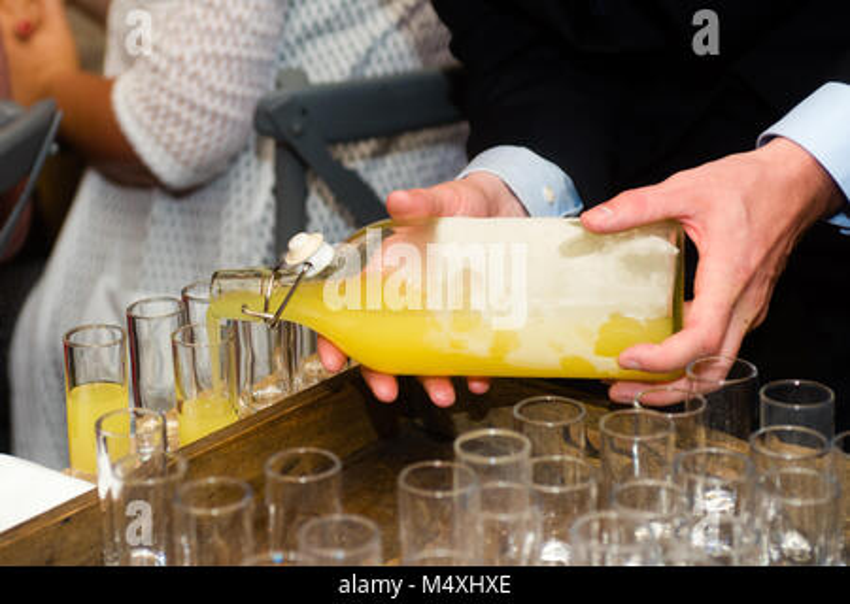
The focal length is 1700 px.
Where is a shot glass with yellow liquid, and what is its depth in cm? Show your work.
Location: (93, 387)
Edges: (80, 476), (101, 325)
Size in pixels = √((101 − 80)² + (476 − 325)²) = 152 px
Actual size ≈ 8.3 cm
Depth = focal length × actual size ÷ size in pixels = 1700 × 8.3 ÷ 152 = 92.8 cm
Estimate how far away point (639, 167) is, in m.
1.114
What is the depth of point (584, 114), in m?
1.111
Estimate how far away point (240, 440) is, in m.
0.826
